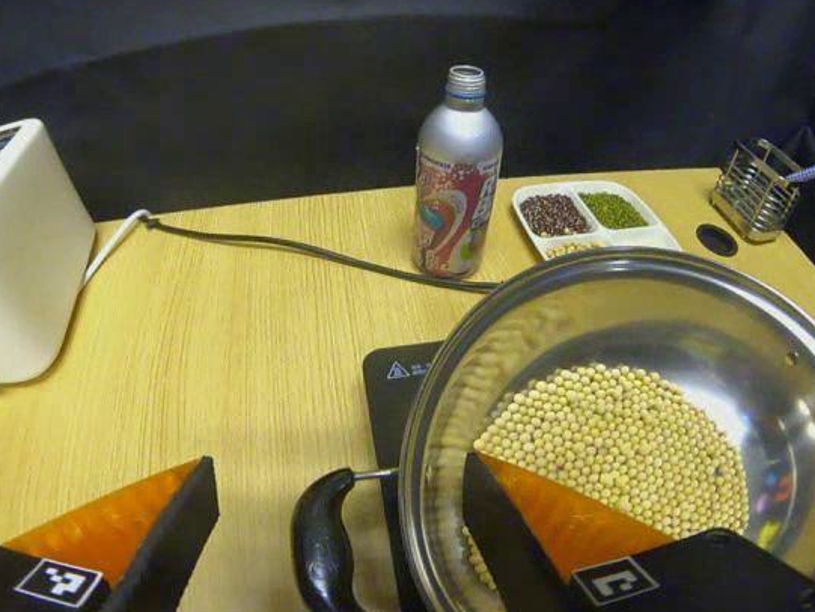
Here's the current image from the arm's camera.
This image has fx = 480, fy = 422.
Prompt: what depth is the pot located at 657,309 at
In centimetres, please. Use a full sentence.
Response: Relative to the camera, the pot located at 657,309 sits at a depth of 22.1 cm.

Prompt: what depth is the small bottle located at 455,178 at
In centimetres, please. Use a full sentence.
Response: Relative to the camera, the small bottle located at 455,178 sits at a depth of 31.8 cm.

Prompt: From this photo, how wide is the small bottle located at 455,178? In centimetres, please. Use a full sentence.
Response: A grasp on the small bottle located at 455,178 requires a jaw opening of about 5.7 cm.

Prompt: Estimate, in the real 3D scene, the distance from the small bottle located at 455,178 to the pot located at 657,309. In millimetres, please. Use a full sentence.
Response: The Euclidean distance from the small bottle located at 455,178 to the pot located at 657,309 measures 165 mm.

